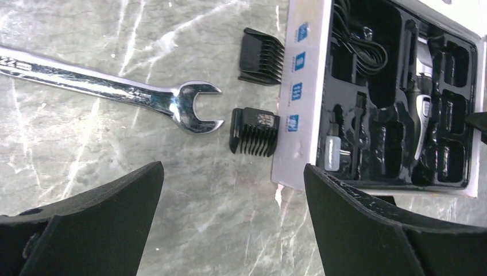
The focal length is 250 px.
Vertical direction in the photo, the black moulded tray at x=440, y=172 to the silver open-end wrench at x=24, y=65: up.
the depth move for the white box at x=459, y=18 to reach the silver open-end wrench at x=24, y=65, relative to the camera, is closer
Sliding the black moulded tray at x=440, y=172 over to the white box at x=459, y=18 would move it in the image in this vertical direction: up.
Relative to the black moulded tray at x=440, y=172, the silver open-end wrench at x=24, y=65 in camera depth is closer.
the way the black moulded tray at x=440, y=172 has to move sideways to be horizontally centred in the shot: left.
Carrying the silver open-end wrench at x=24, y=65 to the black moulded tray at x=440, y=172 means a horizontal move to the right in the frame.
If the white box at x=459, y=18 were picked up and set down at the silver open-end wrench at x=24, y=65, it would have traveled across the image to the left.
